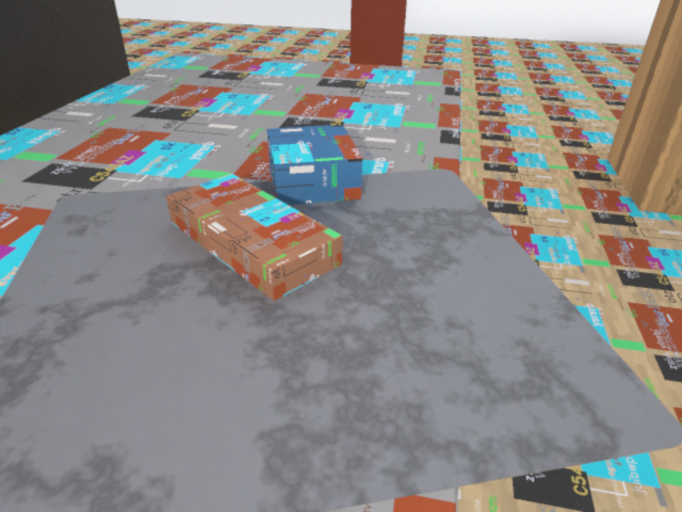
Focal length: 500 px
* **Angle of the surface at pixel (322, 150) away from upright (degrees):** 90
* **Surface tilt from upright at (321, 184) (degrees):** 0
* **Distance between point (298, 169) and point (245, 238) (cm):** 11.1
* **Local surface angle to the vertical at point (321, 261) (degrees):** 0
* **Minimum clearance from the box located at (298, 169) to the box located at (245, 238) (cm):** 2.2
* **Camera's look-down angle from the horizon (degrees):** 34
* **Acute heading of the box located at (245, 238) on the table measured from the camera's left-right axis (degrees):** 46
